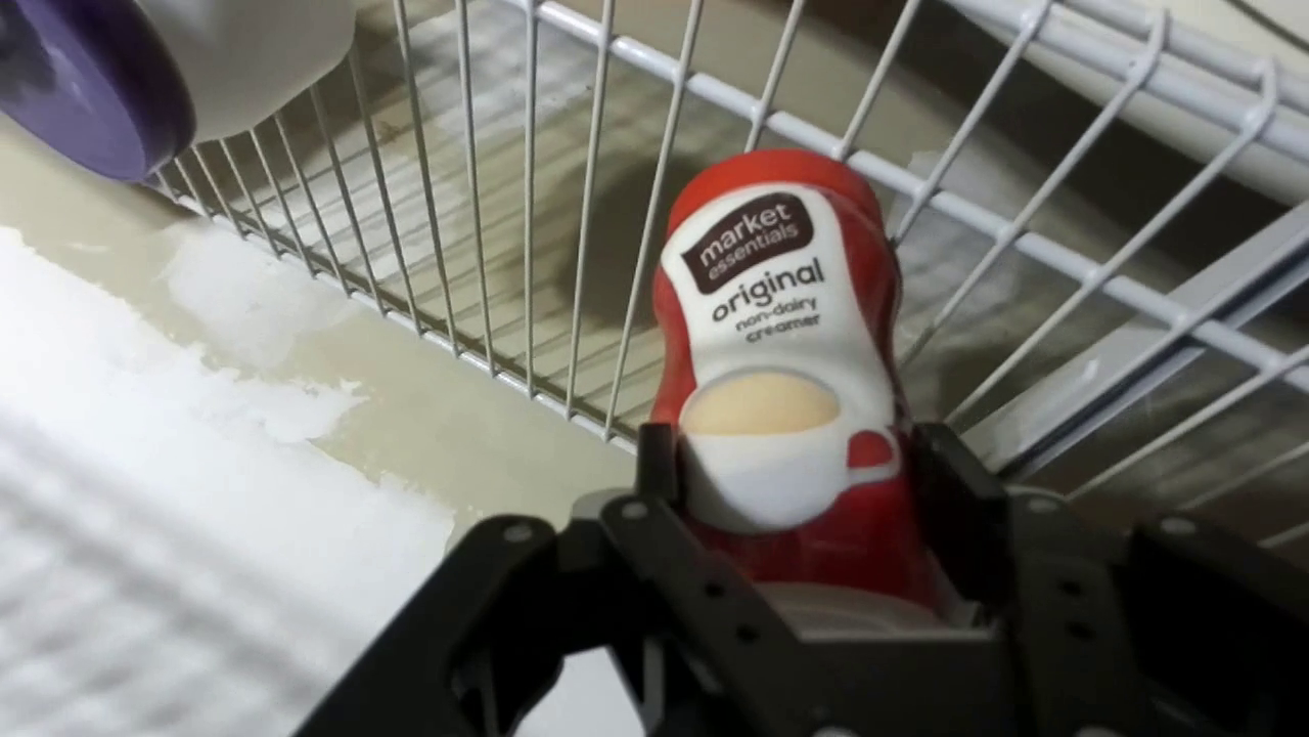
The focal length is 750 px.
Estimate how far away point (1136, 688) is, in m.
0.076
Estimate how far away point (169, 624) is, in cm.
36.5
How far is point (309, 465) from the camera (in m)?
0.417
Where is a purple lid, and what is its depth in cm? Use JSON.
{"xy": [93, 88], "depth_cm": 19.7}
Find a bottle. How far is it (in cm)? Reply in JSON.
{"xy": [779, 397], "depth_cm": 15.5}
